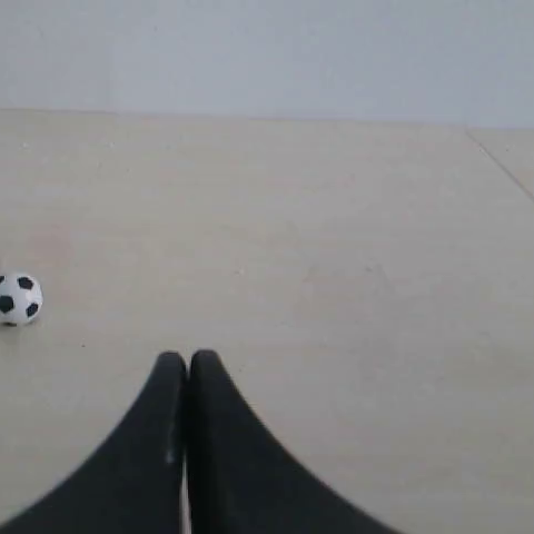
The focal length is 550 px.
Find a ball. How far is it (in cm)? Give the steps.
Position in the image: (15, 299)
Edge pixels: (14, 273), (14, 325)
Span in pixels = 325 - 273 = 52 px
Real span ≈ 3.6 cm
Depth = focal length · real span / span in pixels = 550 · 3.6 / 52 = 38.1 cm
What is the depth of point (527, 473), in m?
0.300
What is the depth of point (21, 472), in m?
0.291
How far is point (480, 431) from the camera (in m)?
0.322
